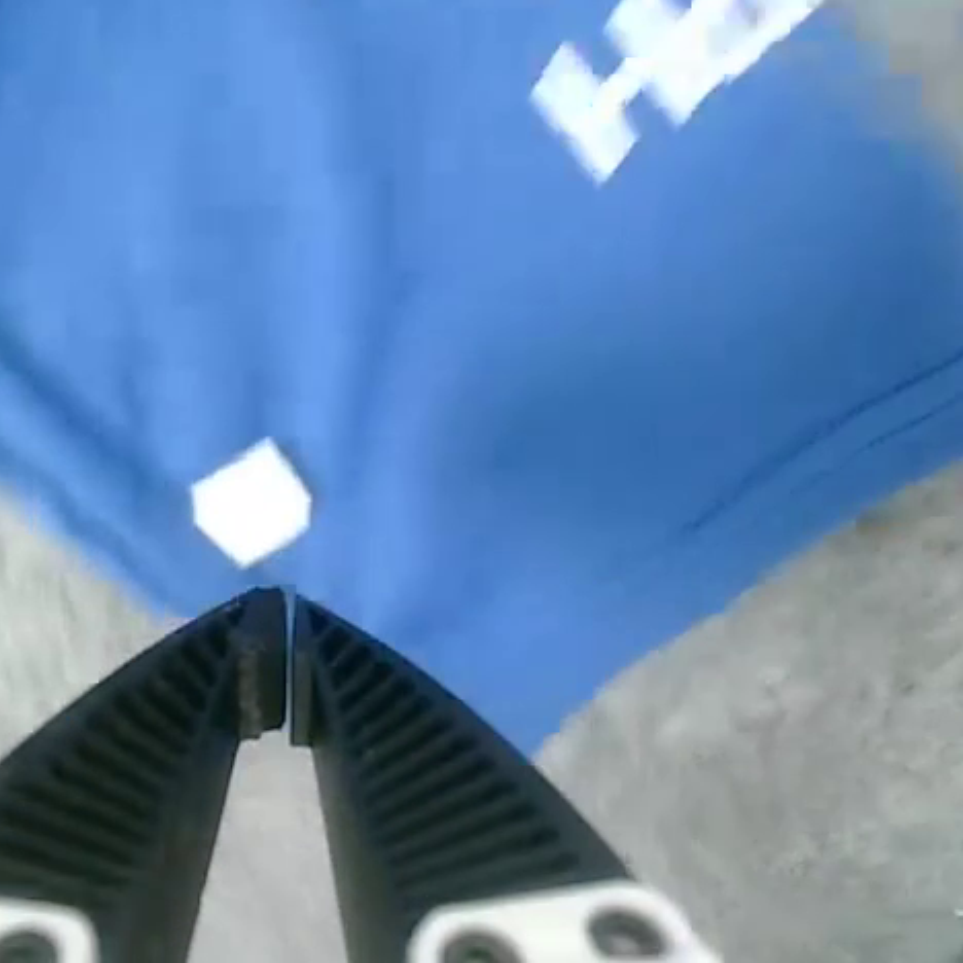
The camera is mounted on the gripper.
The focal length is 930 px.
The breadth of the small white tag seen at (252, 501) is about 2 cm.
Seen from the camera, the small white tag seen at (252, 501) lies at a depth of 17 cm.
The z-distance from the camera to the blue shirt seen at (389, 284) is 16 cm.
